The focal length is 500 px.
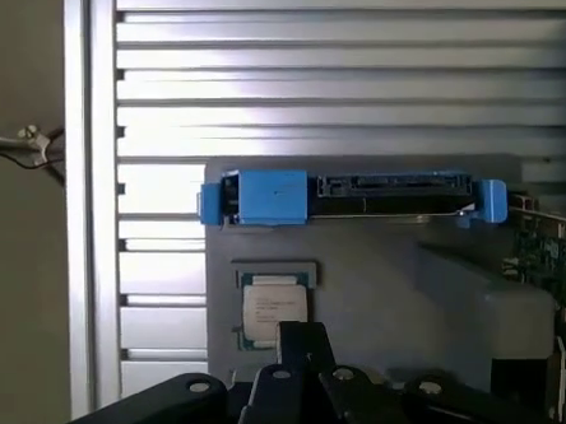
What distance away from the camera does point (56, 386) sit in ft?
3.835

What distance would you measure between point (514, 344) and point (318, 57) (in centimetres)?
21.7

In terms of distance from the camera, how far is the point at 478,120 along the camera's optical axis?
0.345m

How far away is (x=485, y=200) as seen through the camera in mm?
188

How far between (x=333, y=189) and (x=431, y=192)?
38 millimetres

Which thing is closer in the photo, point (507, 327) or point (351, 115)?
point (507, 327)

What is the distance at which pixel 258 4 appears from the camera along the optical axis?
0.334m

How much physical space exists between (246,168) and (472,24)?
18.1 cm

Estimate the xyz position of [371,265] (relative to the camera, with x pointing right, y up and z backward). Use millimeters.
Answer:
(60, -36, -344)

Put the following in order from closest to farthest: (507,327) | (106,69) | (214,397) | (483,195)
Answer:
(214,397), (483,195), (507,327), (106,69)

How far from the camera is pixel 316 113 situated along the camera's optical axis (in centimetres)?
34.3

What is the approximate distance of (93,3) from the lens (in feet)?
1.089

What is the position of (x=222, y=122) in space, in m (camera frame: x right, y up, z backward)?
(-0.042, 0.061, -0.341)

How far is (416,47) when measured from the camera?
13.39 inches

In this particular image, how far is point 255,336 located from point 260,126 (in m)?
0.141

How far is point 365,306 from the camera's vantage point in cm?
34.7

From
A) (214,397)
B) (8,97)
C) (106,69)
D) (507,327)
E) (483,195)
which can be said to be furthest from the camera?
(8,97)

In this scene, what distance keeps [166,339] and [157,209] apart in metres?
0.091

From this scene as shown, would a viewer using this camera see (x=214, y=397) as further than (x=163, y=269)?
No

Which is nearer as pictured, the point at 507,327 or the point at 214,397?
the point at 214,397

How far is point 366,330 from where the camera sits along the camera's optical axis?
0.348 m

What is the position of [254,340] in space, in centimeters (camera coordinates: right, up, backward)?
(-1.9, -8.4, -33.2)

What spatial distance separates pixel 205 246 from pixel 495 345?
19.3 centimetres
